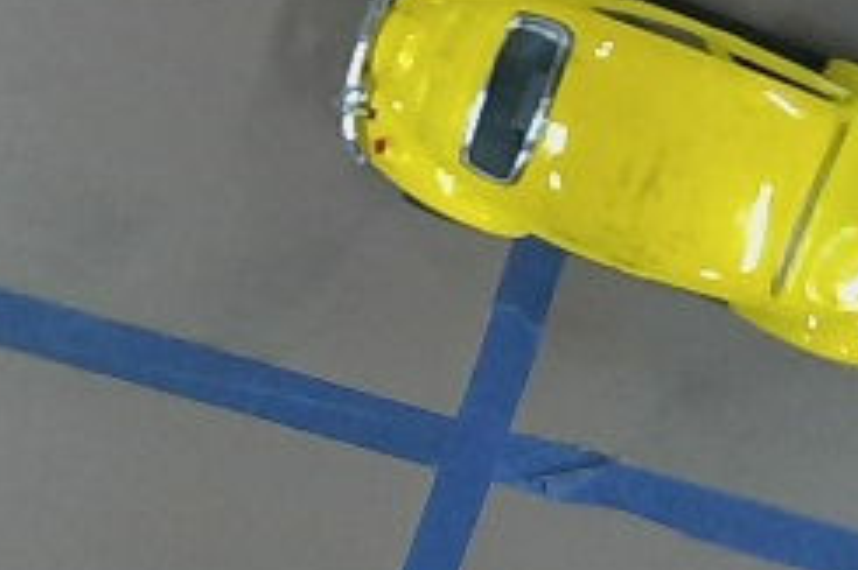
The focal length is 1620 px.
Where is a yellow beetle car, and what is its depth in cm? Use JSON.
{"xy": [527, 96], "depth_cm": 24.9}
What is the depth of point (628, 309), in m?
0.290
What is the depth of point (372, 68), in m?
0.263
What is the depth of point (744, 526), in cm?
29.9
